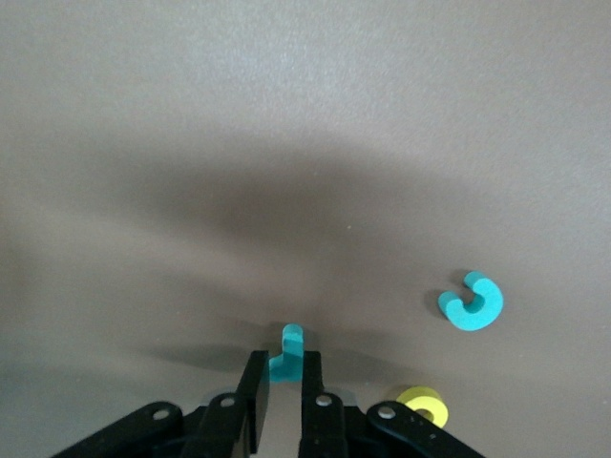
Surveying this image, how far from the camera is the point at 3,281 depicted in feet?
0.49

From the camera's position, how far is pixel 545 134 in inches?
5.66

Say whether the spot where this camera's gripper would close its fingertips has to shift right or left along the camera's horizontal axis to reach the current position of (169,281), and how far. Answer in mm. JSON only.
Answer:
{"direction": "left", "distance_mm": 47}

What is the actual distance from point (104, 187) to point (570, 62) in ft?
0.60

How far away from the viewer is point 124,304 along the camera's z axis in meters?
0.15

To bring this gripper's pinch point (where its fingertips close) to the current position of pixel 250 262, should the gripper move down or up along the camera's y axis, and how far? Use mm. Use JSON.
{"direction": "up", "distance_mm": 50}

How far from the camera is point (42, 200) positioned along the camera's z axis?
0.14m

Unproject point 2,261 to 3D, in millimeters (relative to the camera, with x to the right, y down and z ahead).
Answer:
(-123, 12, 147)

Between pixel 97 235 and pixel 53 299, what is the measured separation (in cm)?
3.5

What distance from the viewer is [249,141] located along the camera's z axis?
139 mm

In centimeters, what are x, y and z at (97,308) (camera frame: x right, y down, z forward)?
(-8.9, 3.2, 15.5)

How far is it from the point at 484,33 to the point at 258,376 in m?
0.15

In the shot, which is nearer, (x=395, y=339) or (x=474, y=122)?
(x=474, y=122)

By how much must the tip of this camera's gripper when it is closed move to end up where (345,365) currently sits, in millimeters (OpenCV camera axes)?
(27, -2, 4)

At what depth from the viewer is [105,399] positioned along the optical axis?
0.17 m

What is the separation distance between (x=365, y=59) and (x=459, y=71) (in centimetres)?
3.6

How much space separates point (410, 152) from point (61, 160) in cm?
13.3

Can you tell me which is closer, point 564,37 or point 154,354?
point 564,37

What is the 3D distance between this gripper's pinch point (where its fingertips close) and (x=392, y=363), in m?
0.05

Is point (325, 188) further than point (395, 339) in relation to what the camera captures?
No

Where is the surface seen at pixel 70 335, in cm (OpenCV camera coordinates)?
(-10.2, 4.4, 15.7)

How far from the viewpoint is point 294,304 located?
0.16m

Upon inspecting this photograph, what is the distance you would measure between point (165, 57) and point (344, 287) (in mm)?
111

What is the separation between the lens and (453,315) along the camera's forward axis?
0.16 metres

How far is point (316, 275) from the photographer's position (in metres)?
0.15
